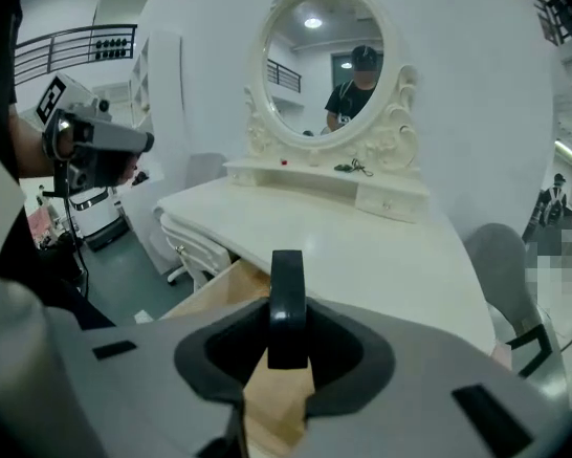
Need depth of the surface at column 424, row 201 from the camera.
307 mm.
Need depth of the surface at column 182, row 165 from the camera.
1056 mm.
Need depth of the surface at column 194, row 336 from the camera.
52 mm.
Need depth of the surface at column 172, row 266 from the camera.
1198 mm.
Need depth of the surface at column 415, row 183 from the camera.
349 mm.
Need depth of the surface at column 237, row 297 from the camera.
356 mm.
